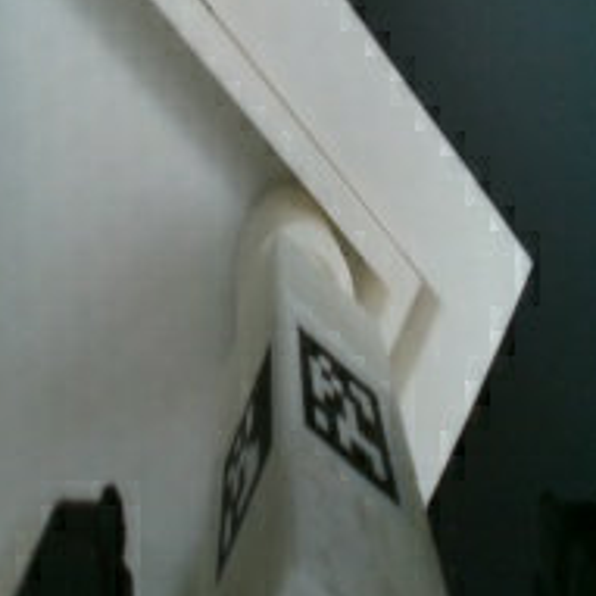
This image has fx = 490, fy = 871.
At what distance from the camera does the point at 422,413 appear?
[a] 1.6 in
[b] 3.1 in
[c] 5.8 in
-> c
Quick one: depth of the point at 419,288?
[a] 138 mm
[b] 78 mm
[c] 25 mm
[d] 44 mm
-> a
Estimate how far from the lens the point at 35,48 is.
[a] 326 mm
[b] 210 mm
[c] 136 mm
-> c
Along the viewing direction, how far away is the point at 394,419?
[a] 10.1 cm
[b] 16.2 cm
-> a
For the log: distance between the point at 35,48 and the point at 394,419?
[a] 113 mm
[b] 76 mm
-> a
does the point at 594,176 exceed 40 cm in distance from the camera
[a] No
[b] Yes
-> a
